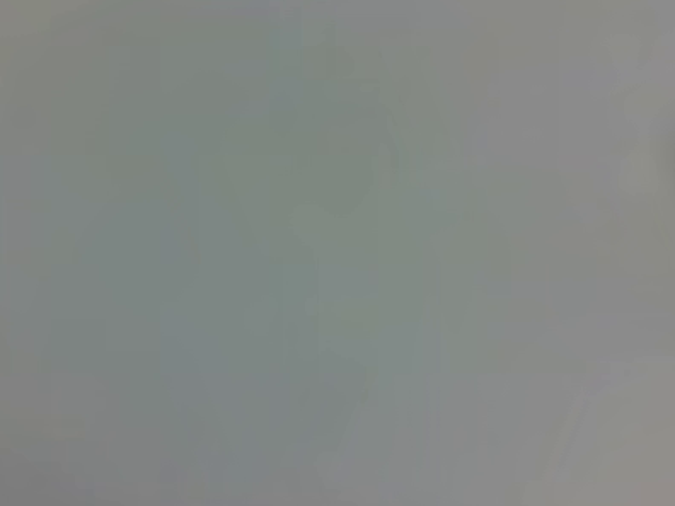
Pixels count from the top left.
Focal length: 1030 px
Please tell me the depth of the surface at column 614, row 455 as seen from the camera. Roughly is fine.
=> It's about 37 cm away.
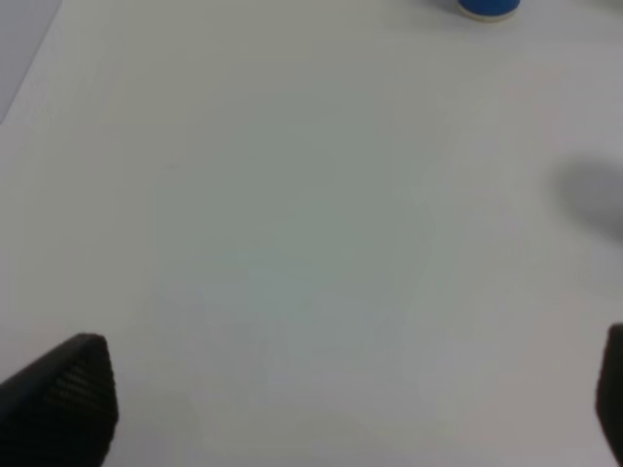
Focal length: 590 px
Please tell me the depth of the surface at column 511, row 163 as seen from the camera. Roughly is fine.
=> It's about 44 cm away.
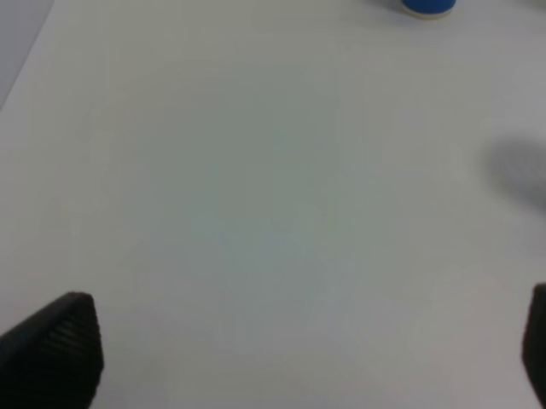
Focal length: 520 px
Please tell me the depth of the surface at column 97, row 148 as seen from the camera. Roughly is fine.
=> It's about 44 cm away.
